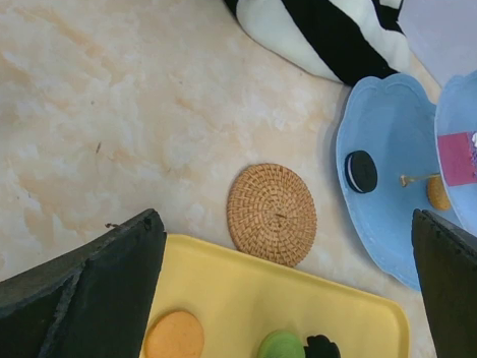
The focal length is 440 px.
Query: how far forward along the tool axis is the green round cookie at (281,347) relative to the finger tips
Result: I'd say 0.036 m.
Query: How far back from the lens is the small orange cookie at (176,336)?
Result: Roughly 0.306 m from the viewpoint.
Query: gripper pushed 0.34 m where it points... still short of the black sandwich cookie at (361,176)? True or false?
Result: false
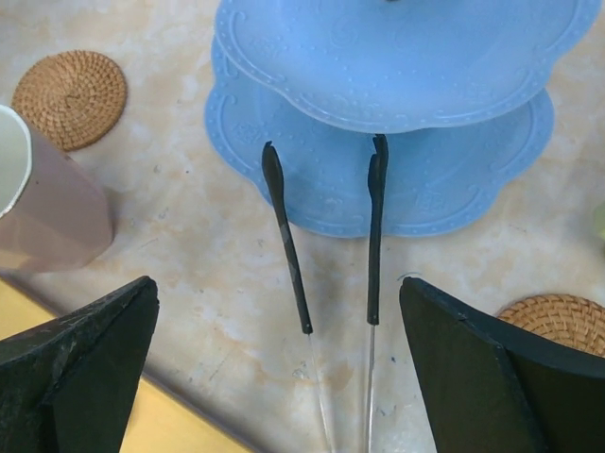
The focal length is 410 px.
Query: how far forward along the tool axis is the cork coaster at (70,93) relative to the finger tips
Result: I'd say 0.230 m.
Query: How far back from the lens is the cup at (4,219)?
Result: Roughly 0.199 m from the viewpoint.
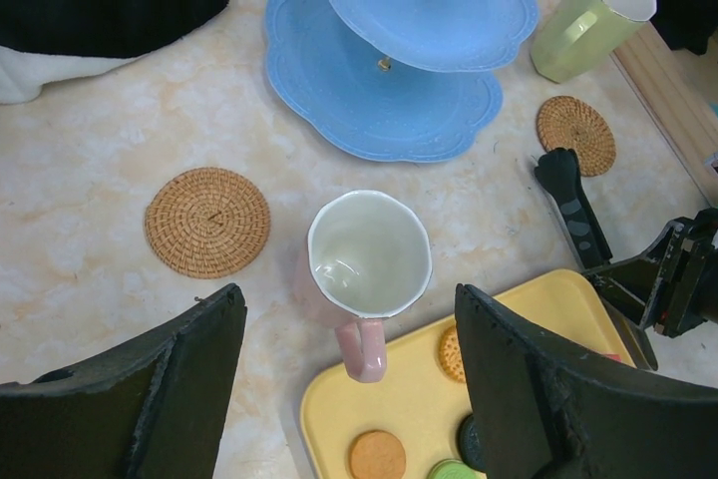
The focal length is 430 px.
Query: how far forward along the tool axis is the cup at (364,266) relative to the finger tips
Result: I'd say 0.137 m.
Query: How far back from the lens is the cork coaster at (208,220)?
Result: Roughly 0.360 m from the viewpoint.
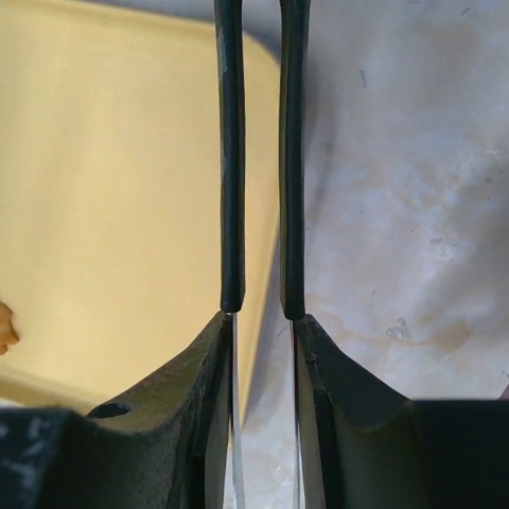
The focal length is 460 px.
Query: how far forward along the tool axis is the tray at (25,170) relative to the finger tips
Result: I'd say 0.099 m.
